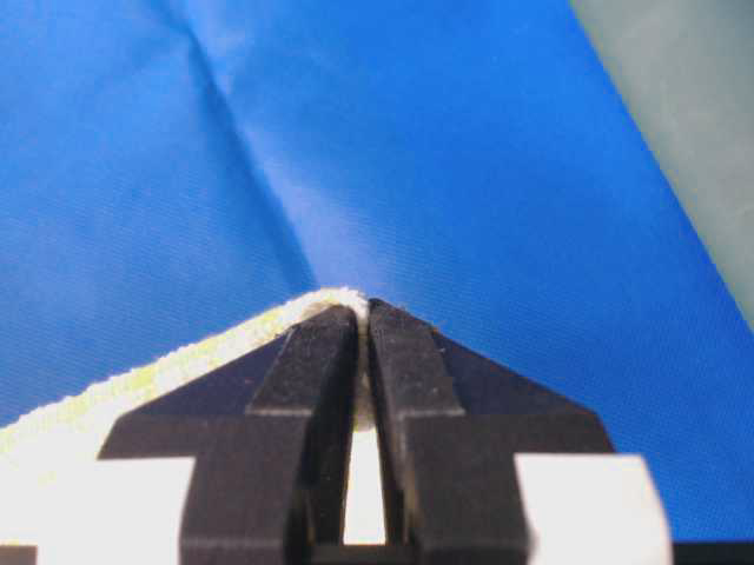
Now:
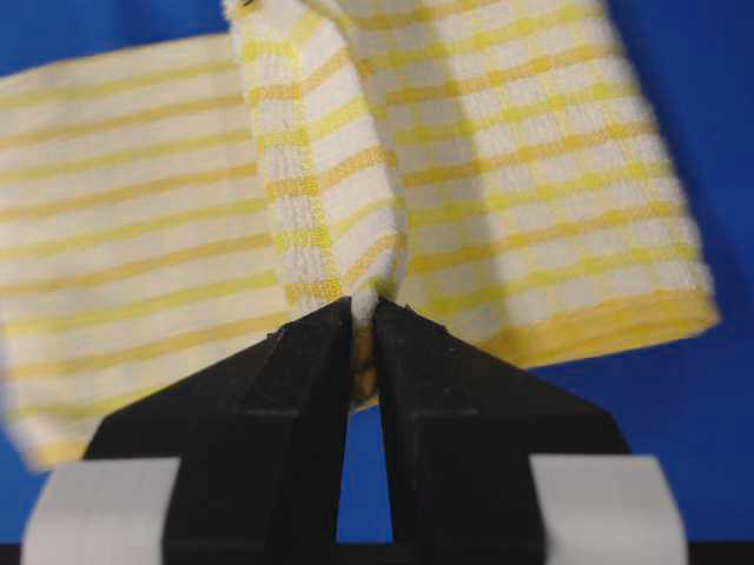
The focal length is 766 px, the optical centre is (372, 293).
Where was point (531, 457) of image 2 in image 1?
on the gripper
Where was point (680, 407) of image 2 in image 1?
out of view
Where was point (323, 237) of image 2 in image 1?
out of view
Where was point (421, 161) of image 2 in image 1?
out of view
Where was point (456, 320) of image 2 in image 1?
out of view
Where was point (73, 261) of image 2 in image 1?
out of view
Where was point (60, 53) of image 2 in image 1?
out of view
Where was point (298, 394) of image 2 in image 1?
on the gripper
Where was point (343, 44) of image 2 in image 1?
out of view
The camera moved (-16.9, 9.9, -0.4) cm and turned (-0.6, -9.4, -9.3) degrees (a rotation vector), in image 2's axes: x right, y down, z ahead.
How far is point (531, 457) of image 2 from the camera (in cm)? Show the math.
Match in image 1: it moves with the camera, so can't triangulate
Depth ≈ 8.0 cm
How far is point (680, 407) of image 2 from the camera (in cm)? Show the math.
Match in image 1: out of view, so can't triangulate
Depth ≈ 22.7 cm
